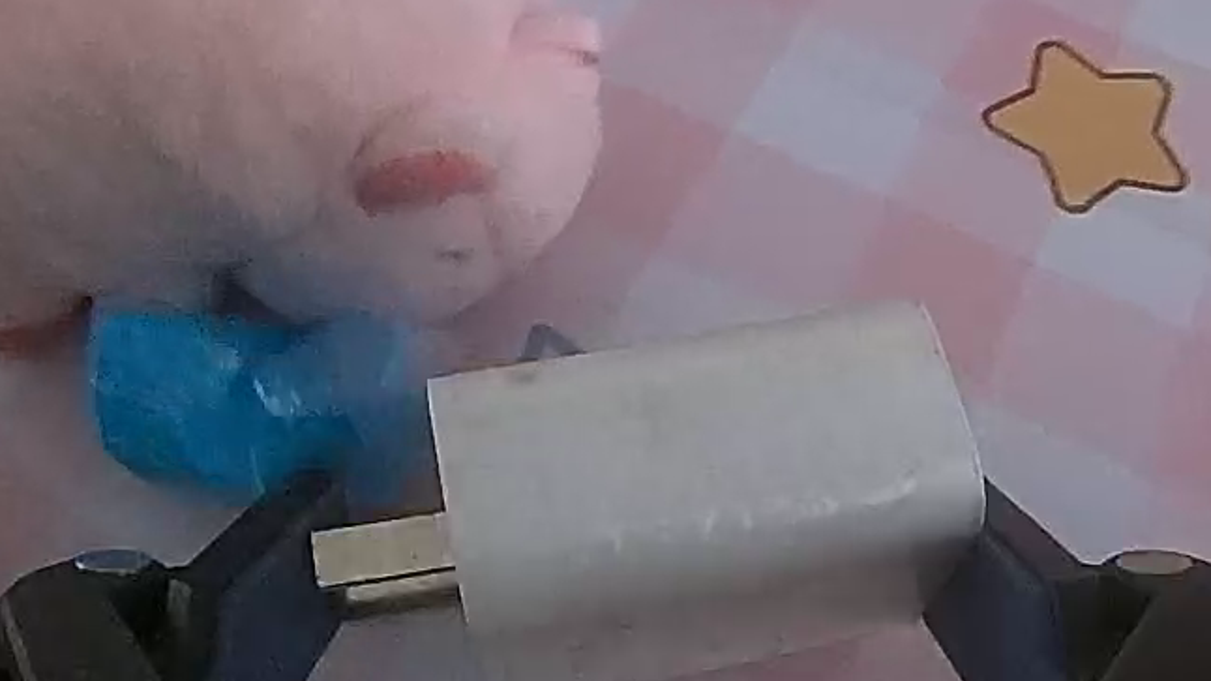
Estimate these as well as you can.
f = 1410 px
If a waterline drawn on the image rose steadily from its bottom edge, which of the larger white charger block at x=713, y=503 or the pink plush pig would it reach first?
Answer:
the larger white charger block
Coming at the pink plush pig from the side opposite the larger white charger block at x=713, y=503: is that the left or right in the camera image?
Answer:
left
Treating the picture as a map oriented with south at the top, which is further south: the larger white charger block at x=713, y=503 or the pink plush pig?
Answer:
the pink plush pig
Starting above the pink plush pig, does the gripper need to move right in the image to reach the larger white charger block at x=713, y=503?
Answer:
yes
